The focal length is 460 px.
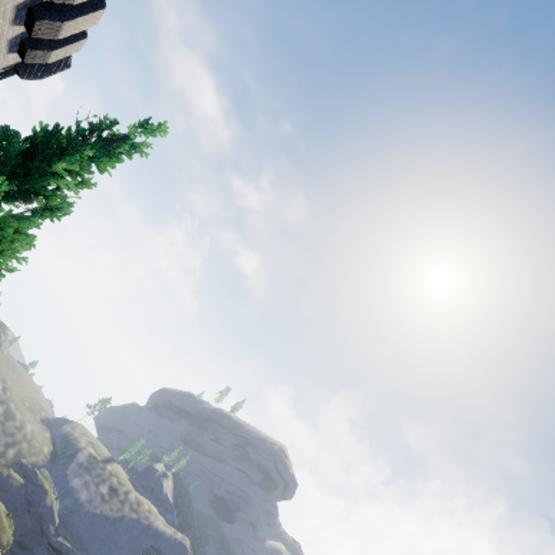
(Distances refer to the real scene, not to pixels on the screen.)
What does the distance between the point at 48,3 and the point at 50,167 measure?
7.96 metres

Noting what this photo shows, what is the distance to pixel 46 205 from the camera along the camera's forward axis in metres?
6.60

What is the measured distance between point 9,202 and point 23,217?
0.23 meters

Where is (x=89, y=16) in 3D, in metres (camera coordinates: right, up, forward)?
(-4.80, 6.58, 13.08)

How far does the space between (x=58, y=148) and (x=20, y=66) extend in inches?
489

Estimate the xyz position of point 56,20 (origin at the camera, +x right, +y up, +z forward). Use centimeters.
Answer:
(-540, 618, 1256)

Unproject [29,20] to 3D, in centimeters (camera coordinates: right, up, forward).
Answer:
(-614, 625, 1273)

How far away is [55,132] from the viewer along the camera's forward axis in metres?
6.75

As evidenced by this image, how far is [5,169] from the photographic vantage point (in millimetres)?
6081

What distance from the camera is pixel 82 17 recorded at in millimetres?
12903

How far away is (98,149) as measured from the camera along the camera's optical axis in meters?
7.04

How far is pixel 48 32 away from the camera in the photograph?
13212 millimetres

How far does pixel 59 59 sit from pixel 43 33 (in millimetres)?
4626

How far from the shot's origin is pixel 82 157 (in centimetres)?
672

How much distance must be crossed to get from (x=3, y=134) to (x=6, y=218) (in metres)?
1.04

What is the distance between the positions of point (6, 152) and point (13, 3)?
24.9 feet

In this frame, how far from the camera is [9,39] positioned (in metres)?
13.9

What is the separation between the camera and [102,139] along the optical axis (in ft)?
24.0
